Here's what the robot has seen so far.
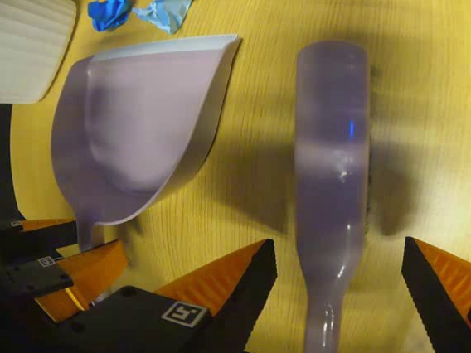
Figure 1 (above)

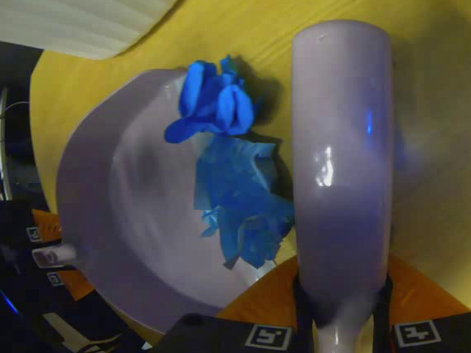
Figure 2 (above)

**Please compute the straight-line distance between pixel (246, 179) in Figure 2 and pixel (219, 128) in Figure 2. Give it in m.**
0.03 metres.

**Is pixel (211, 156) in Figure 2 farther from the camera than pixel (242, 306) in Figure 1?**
Yes.

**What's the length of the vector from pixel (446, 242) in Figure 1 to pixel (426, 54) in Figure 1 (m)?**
0.15 metres.

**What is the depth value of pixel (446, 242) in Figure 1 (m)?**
0.14 metres.

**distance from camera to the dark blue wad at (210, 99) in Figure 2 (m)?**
0.14 metres.

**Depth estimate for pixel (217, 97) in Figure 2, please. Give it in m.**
0.14 metres.

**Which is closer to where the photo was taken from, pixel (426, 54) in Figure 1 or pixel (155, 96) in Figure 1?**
Pixel (426, 54) in Figure 1.

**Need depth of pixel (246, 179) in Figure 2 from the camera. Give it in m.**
0.14 metres.

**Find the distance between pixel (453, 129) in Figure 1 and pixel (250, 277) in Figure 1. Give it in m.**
0.15 metres.

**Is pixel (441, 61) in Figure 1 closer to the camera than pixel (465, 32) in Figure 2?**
No.

